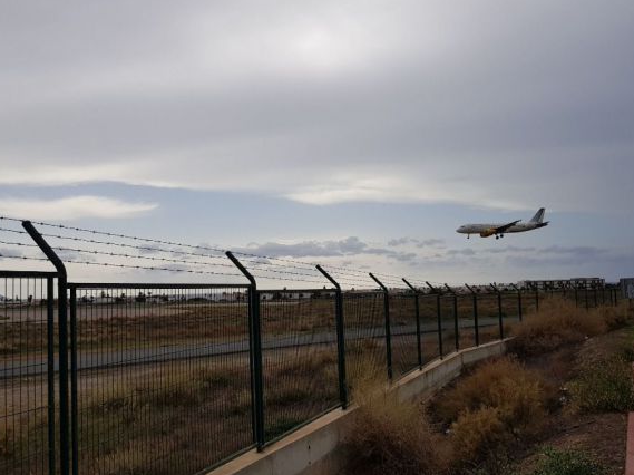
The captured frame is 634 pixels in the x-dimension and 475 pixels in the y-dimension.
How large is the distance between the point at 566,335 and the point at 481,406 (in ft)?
47.1

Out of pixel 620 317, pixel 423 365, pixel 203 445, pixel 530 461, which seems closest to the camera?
pixel 203 445

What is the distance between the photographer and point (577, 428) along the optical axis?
10.1 metres

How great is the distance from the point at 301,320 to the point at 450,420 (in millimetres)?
5559

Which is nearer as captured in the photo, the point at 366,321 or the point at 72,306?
the point at 72,306

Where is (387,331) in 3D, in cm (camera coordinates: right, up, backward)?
(134, -180, -1319)

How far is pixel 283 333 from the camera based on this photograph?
353 inches

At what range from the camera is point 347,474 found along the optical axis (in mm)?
9935

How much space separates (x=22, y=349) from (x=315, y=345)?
19.5ft

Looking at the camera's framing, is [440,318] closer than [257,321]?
No

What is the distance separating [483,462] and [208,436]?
474cm

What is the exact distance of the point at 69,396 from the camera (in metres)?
5.26

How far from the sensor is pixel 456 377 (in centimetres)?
1842

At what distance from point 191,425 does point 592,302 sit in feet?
134

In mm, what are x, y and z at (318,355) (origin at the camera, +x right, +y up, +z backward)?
(18, -1773, -10412)

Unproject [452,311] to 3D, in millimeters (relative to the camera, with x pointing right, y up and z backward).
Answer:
(4112, -2246, -20831)

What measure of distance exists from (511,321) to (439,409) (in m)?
19.3

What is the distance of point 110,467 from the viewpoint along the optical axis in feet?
19.5

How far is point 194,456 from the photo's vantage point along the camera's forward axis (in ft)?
22.4

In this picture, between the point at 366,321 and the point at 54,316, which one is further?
the point at 366,321

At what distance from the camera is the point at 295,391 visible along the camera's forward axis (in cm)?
943

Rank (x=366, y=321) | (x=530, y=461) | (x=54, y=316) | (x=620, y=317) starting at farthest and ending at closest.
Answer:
(x=620, y=317) > (x=366, y=321) > (x=530, y=461) > (x=54, y=316)

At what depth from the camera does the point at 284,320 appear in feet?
29.5
